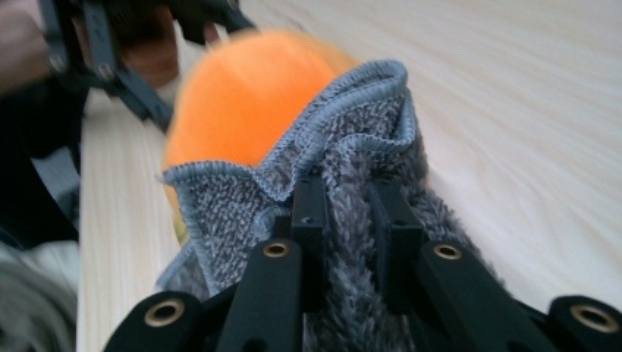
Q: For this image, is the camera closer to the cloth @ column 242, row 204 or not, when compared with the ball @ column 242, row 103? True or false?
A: true
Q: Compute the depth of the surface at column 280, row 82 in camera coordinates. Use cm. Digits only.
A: 12.8
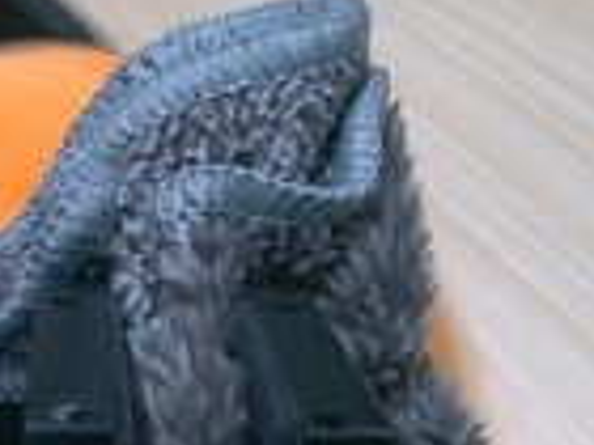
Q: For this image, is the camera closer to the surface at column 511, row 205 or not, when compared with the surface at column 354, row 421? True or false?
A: false
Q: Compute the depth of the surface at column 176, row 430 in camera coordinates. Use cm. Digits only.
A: 8.0
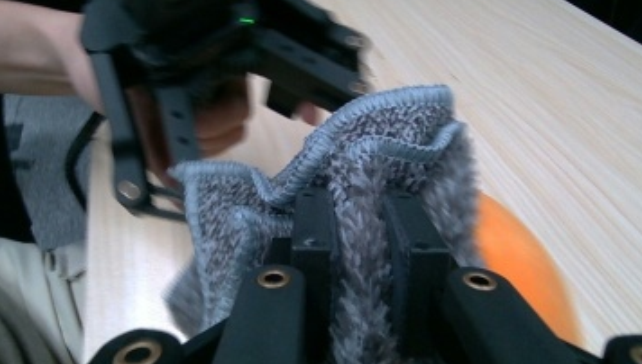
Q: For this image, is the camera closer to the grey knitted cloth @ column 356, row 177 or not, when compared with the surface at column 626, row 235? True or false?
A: true
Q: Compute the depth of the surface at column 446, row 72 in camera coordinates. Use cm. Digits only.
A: 40.9
